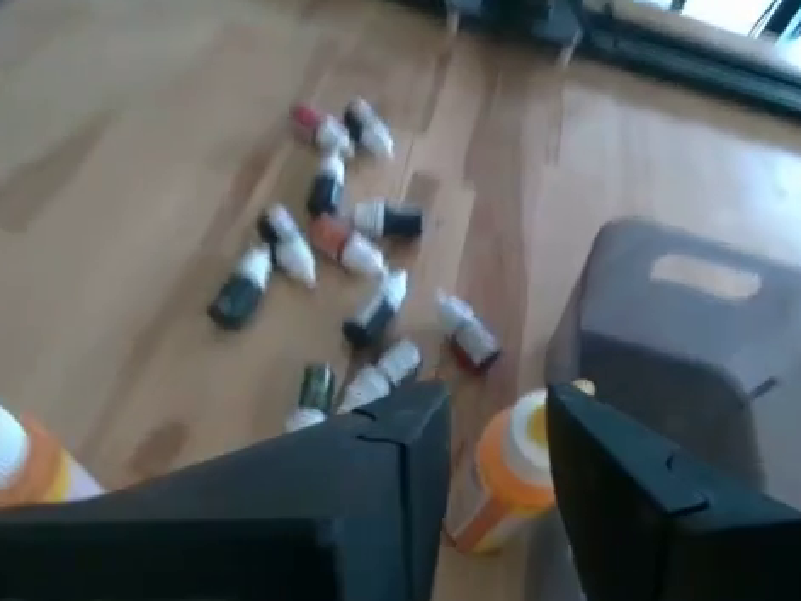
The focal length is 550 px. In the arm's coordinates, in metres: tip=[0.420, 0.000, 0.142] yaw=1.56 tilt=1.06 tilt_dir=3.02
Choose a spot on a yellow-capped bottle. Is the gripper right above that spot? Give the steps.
Yellow-capped bottle: at (505, 474)
Where the gripper would land: (405, 583)
Error right in the image ≈ 0.020 m
Error up in the image ≈ 0.014 m
Image right, in the arm's axes = (cos(yaw), sin(yaw)) = (cos(1.56), sin(1.56)) = (0.011, 1.000)
Image up, in the arm's axes = (-sin(yaw), cos(yaw)) = (-1.000, 0.011)
Move = error right × image right + error up × image up = 0.020 × (0.011, 1.000) + 0.014 × (-1.000, 0.011) = (-0.014, 0.020) m
Target = tip + move = (0.420, 0.000) + (-0.014, 0.020) = (0.406, 0.020) m
Length of the move = √((-0.014)² + 0.020²) = 0.024 m
Lined up (within 0.02 m)? 0.024 ≥ 0.02, so no
